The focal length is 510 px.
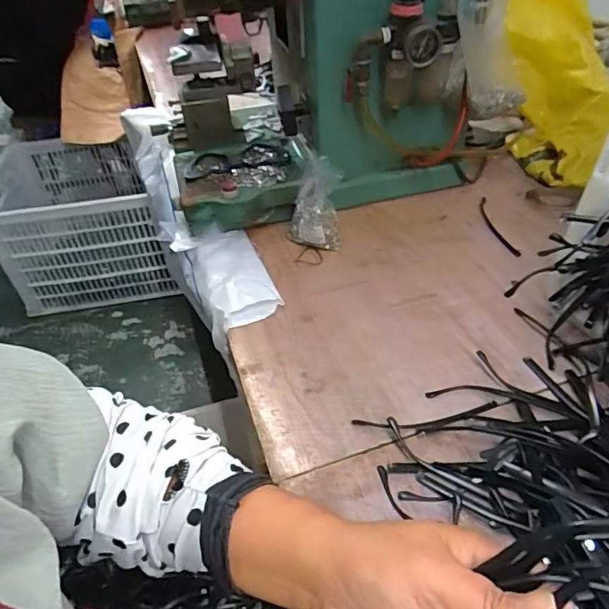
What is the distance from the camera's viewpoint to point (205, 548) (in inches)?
11.12

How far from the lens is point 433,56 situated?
22.06 inches

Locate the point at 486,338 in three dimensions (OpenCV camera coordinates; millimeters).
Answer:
(199, 37, 554)

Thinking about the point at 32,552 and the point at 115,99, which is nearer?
the point at 32,552

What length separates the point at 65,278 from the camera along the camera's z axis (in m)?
1.639

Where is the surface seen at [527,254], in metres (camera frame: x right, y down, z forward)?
(0.288, -0.064, 0.652)

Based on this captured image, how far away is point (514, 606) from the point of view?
0.210 meters

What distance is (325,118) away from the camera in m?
0.674

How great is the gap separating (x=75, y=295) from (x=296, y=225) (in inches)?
50.34

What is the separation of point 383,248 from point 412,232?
0.202 feet

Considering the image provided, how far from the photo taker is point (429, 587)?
0.219m

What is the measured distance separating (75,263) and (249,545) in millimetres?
1525

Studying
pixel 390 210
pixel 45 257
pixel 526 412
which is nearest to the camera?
pixel 526 412

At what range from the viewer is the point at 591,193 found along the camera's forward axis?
0.491m

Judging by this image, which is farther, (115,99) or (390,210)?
(115,99)

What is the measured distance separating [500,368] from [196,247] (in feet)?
1.386

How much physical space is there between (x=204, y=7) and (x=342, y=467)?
24.13 inches

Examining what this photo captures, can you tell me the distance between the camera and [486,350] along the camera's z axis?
0.538 m

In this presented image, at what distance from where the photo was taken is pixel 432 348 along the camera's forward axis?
546 mm

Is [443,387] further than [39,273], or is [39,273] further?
[39,273]

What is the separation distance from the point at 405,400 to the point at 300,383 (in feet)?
0.351

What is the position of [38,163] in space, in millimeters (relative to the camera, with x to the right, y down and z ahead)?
(-1021, -542, 1940)

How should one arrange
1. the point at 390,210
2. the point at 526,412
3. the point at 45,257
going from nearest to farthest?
the point at 526,412
the point at 390,210
the point at 45,257
